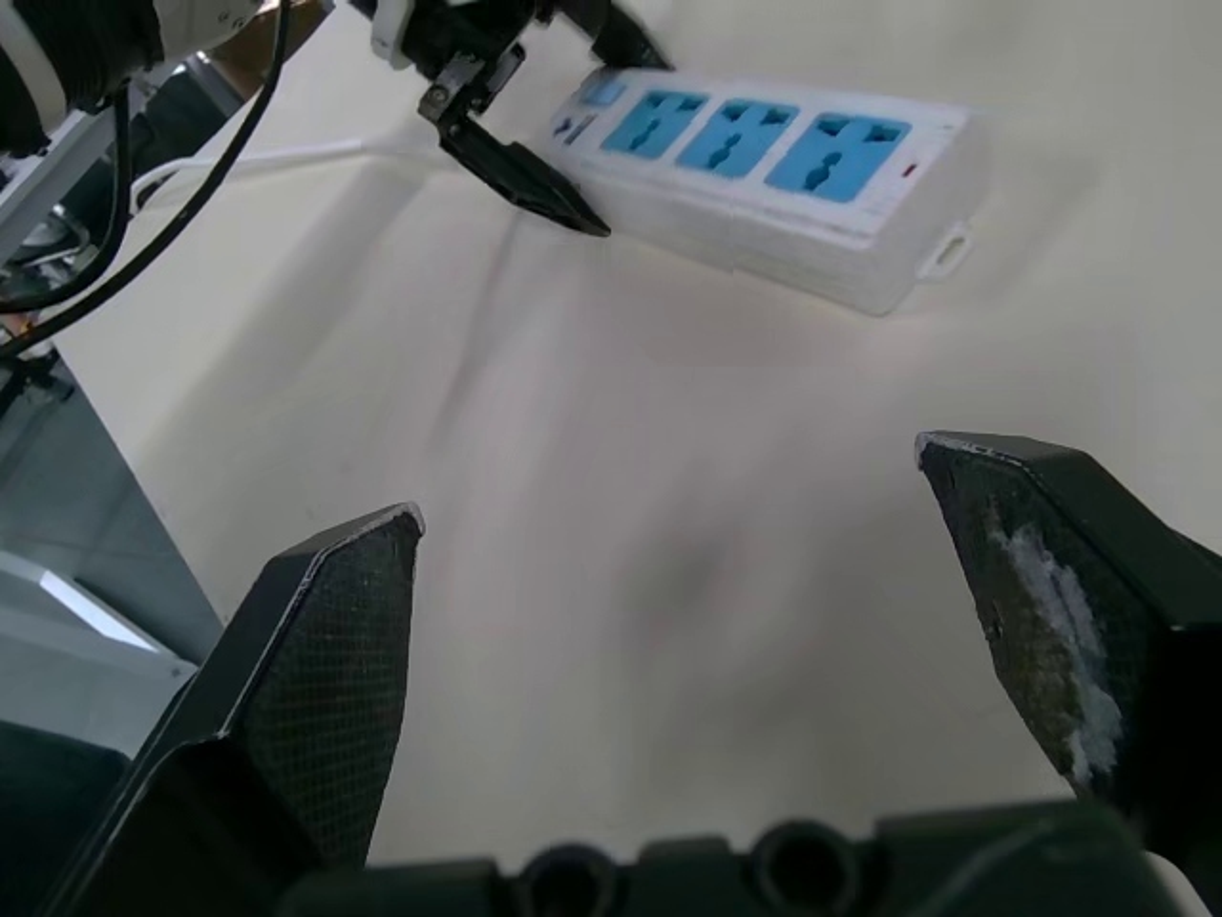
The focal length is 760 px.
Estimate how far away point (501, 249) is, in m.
0.321
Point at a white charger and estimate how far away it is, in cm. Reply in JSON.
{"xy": [842, 195], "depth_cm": 19.5}
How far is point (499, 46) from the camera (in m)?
0.260
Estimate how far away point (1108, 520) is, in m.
0.066
